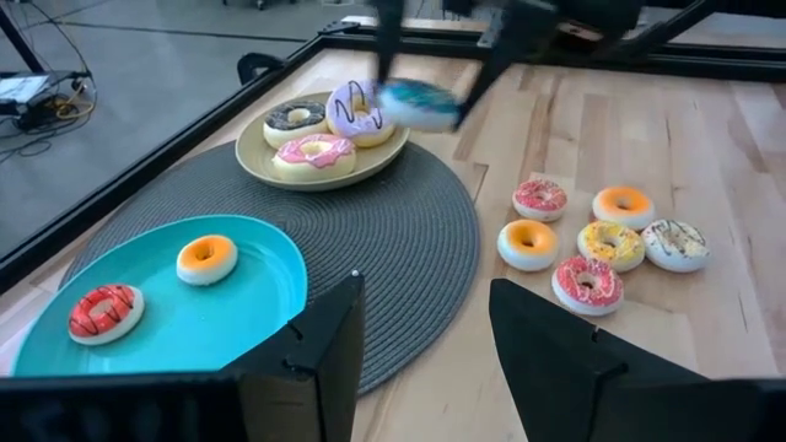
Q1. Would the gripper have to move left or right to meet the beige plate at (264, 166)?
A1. The beige plate at (264, 166)? left.

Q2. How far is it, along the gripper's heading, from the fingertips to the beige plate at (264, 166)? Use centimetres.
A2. The beige plate at (264, 166) is 33.7 centimetres ahead.

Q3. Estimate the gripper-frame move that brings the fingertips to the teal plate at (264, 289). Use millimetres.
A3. Go 117 millimetres to the left, 103 millimetres down and 186 millimetres forward.

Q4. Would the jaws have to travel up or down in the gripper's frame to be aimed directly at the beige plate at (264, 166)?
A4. Move the gripper down.

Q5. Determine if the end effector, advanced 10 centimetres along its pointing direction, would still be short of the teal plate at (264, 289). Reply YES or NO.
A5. YES

